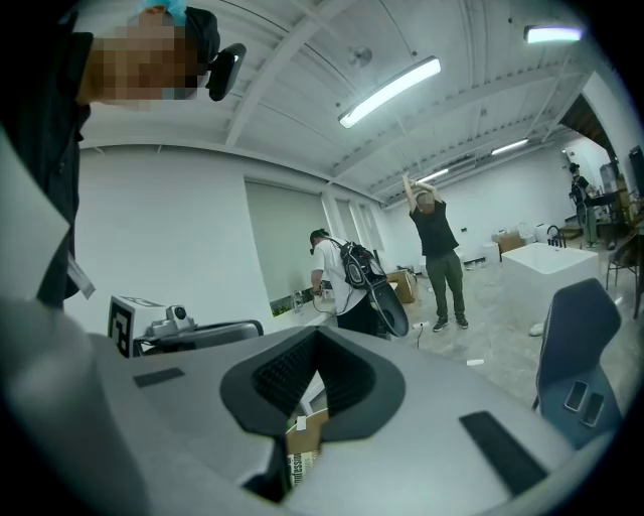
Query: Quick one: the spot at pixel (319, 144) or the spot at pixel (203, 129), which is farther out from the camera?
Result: the spot at pixel (319, 144)
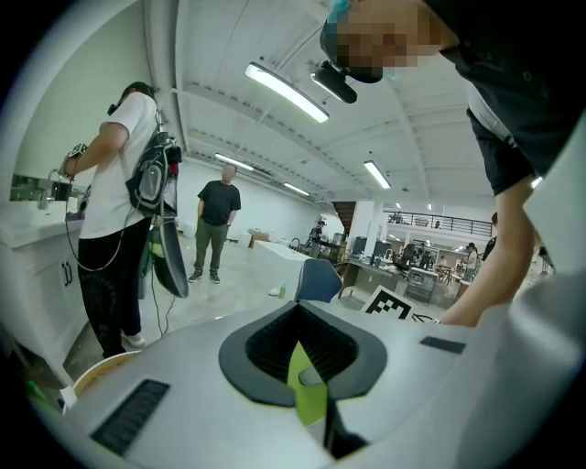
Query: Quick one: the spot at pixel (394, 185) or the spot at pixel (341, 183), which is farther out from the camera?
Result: the spot at pixel (341, 183)
